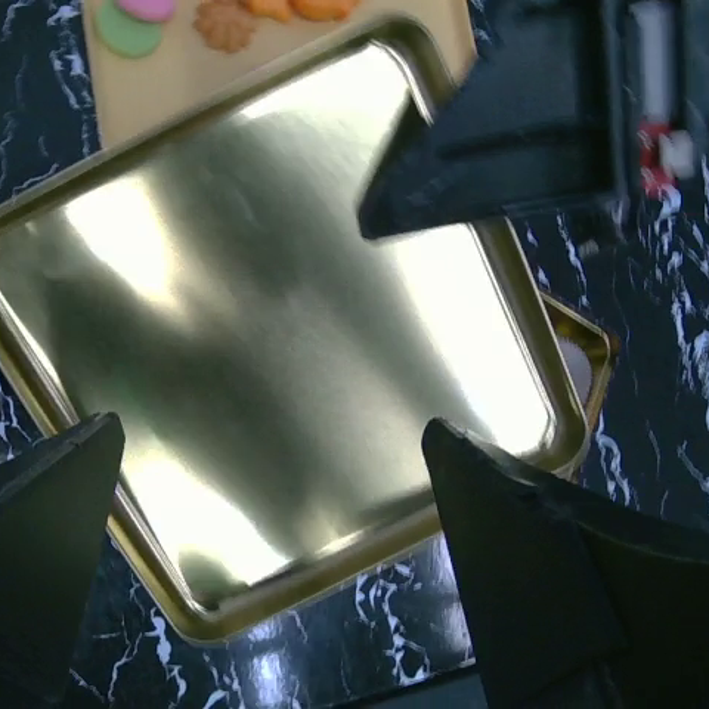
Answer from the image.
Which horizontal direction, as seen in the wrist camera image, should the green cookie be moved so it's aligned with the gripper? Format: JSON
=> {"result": "right"}
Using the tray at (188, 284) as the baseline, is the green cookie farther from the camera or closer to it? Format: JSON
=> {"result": "farther"}
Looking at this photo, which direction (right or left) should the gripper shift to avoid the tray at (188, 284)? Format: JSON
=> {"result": "right"}
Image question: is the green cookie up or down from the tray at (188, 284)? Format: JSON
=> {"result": "up"}
